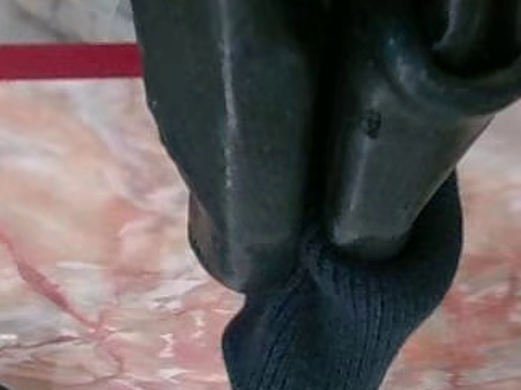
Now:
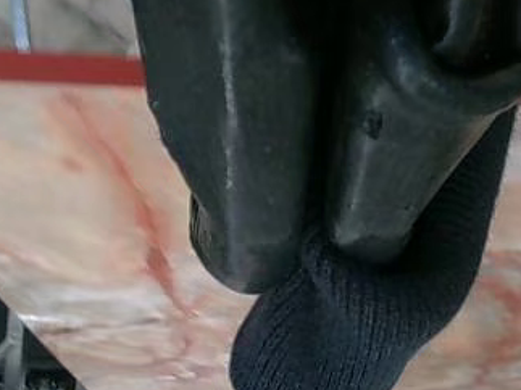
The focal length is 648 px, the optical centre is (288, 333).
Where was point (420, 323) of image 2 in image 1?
on the gripper
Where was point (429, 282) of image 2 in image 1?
on the gripper
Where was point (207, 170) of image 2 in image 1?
on the gripper
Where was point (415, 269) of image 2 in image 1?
on the gripper
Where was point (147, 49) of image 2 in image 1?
on the gripper
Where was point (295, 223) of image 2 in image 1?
on the gripper
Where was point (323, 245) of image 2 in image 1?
on the gripper
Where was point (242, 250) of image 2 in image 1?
on the gripper
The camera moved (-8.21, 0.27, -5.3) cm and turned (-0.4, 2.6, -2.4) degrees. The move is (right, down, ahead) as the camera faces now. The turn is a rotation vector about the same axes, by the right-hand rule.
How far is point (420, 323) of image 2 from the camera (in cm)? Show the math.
Same point in image 1: it moves with the camera, so can't triangulate
Depth by eye ≈ 8.1 cm
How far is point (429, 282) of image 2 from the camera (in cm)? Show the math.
Same point in image 1: it moves with the camera, so can't triangulate
Depth by eye ≈ 8.1 cm
